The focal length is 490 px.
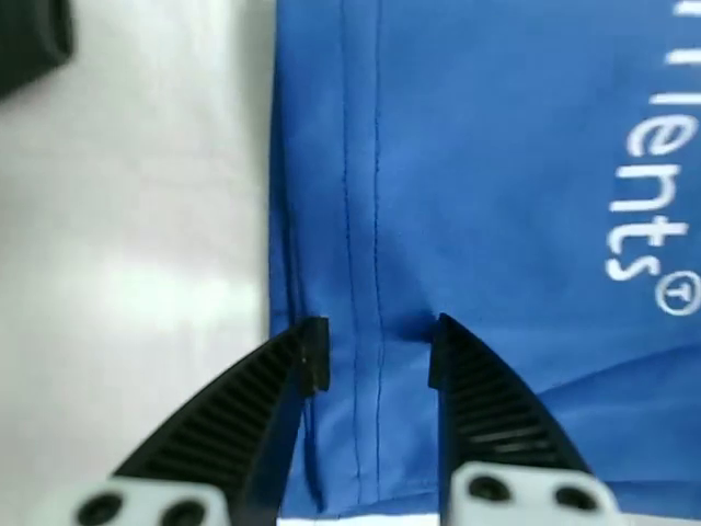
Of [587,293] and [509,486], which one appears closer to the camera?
[509,486]

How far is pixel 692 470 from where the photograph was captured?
15.2cm

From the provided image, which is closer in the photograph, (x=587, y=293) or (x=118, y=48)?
(x=118, y=48)

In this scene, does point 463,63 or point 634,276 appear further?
point 634,276

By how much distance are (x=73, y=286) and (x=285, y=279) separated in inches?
2.29

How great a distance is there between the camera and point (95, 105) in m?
0.116

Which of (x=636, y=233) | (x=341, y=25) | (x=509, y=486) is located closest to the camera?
(x=509, y=486)

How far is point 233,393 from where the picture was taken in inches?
3.93

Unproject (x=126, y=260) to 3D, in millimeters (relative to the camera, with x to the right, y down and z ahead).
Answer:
(-60, -1, 132)

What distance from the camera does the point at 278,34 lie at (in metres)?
0.106

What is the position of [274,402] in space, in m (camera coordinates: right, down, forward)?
(-0.015, 0.028, 0.099)

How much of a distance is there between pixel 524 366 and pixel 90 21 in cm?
13.8

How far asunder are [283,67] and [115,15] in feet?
0.126

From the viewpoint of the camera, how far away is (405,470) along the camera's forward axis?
0.152 m

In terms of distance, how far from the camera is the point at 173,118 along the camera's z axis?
11.7 centimetres

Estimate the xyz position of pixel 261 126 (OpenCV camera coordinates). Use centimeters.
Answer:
(-2.1, -3.2, 11.8)

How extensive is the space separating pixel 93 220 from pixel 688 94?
14.5cm

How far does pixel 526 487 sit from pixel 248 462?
0.044 m

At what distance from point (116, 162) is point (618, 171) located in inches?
4.79

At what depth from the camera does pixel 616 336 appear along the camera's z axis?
0.452ft

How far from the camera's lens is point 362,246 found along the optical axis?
12.3cm

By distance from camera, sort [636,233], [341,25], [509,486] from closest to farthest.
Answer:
[509,486]
[341,25]
[636,233]

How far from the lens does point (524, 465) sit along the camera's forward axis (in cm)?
7.9
